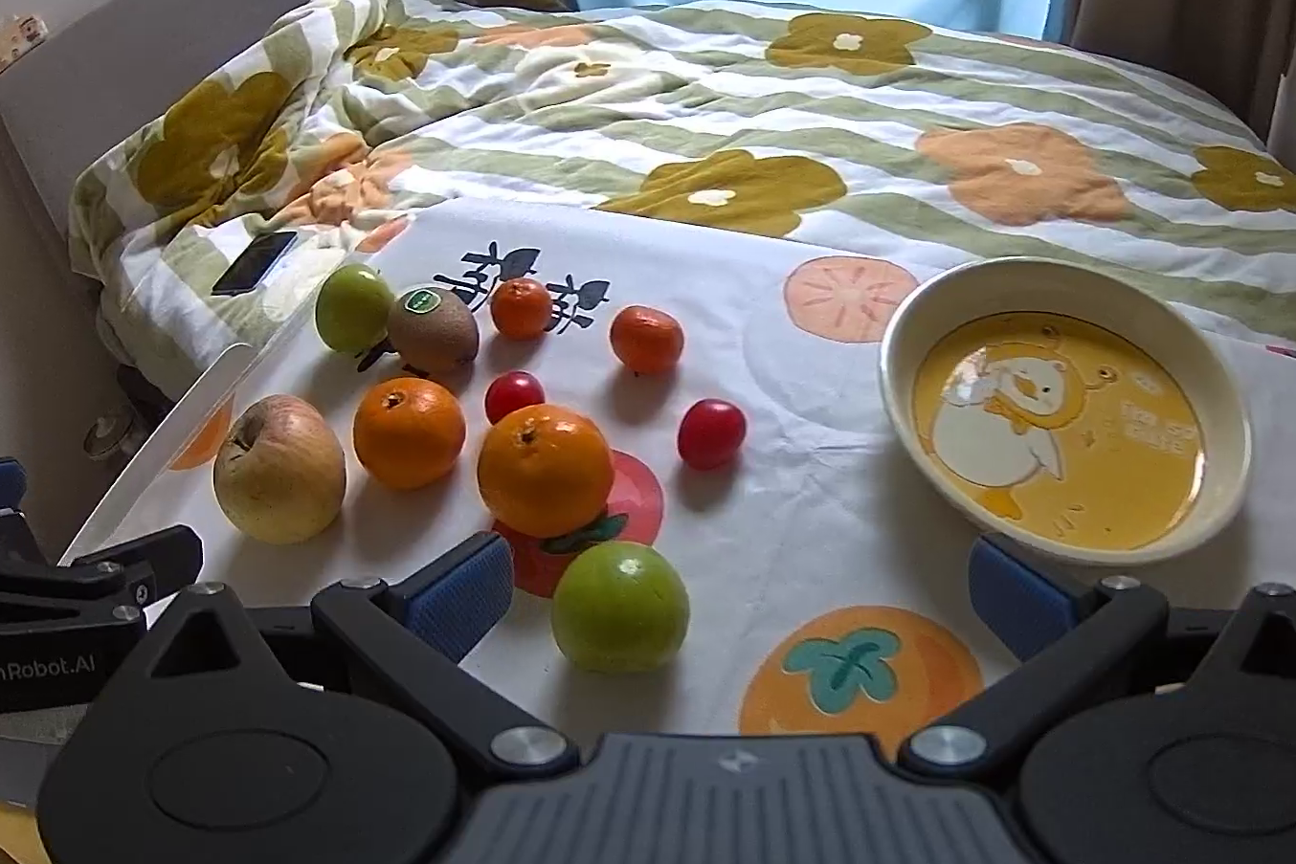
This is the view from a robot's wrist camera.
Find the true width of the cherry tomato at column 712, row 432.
That'd be about 1.2 in.
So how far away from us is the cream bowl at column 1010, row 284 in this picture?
Looks like 15.2 in.
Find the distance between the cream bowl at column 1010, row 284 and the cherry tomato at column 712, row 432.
7.7 in or so.
